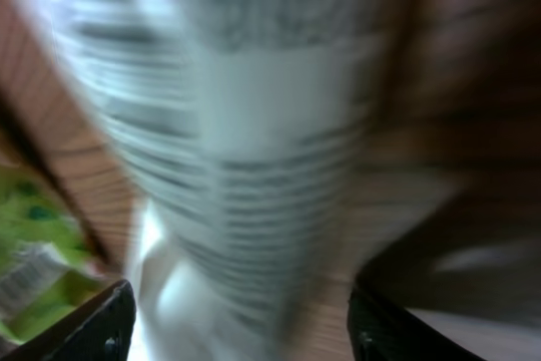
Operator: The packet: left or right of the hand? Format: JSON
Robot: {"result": "left"}
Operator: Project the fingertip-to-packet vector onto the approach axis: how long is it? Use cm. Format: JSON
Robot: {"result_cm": 5.6}
